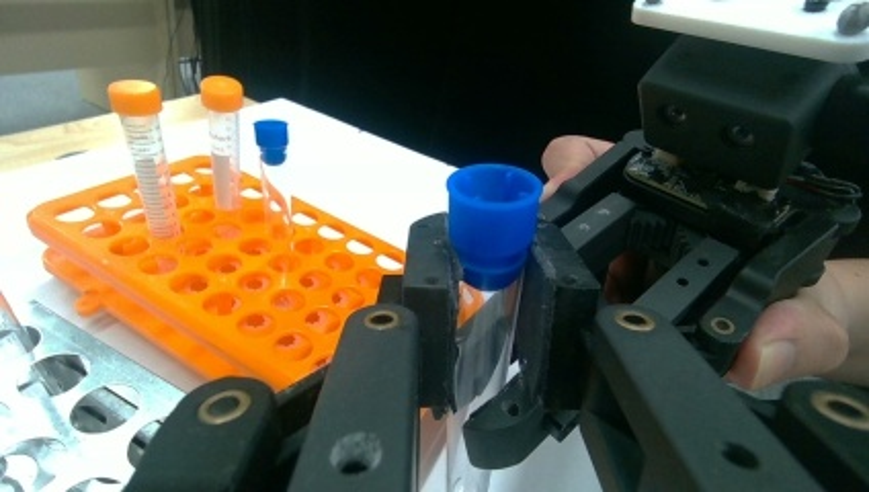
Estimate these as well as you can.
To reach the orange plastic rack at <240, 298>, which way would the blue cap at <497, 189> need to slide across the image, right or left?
left
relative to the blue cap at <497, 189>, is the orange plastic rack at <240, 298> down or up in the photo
down
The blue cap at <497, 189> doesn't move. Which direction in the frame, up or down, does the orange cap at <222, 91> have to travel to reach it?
down
